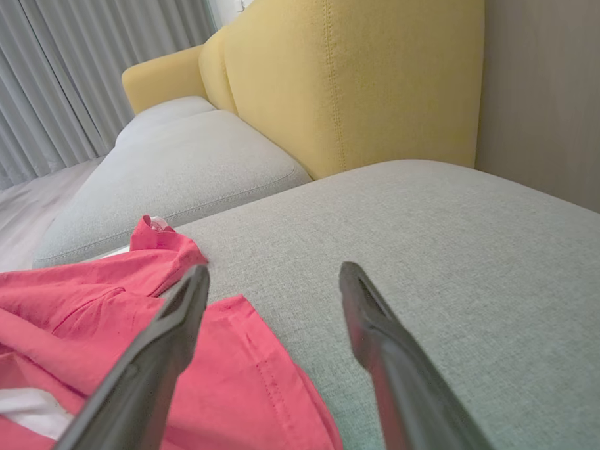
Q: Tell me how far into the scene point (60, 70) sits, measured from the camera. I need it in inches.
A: 111.3in
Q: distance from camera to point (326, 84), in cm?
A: 54.4cm
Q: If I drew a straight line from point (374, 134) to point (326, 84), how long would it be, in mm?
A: 114mm
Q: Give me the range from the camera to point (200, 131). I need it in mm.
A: 1005mm
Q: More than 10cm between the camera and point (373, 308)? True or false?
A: False
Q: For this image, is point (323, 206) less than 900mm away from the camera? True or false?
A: True
